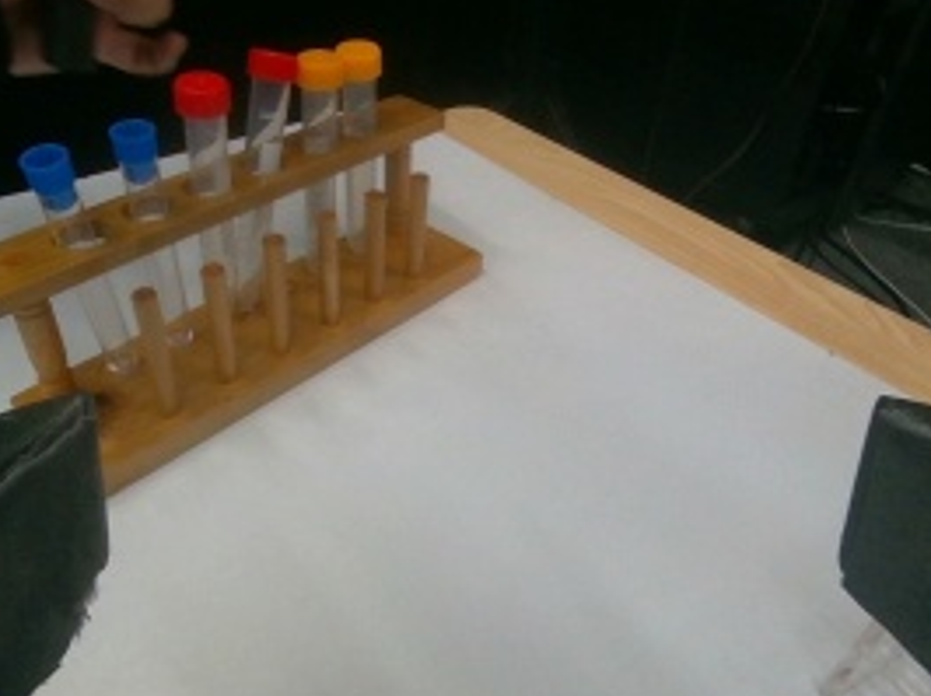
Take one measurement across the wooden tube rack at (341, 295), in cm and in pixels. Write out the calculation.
True size ≈ 19.2 cm
Opposite edges: (37, 374), (424, 219)
Size in pixels = √((424 - 37)² + (374 - 219)²) = 417 px
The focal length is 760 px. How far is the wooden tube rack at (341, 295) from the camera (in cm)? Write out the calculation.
Depth = focal length · true size / size in pixels = 760 · 19.2 / 417 = 35.0 cm
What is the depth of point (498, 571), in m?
0.280
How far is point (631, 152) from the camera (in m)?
1.543
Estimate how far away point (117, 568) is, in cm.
27.9
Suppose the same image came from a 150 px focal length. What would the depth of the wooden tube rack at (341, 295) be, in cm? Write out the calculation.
Depth = focal length · true size / size in pixels = 150 · 19.2 / 417 = 6.9 cm
